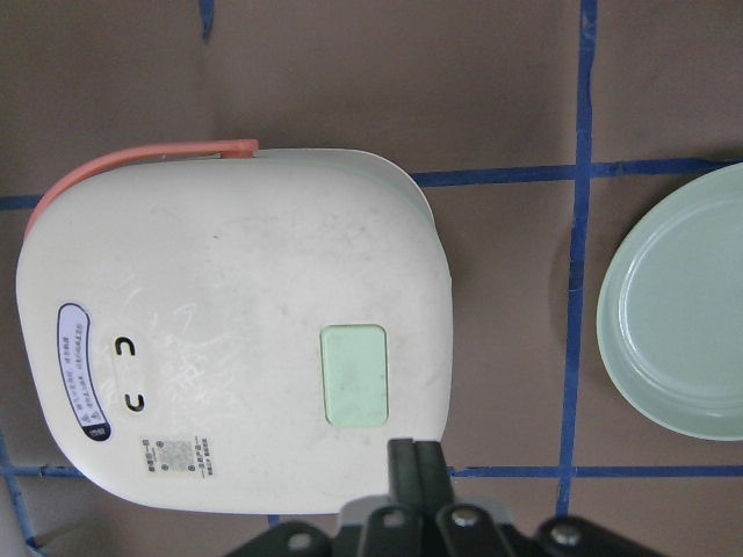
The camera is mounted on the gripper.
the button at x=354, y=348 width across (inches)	1.0
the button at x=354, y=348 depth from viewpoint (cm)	20.9
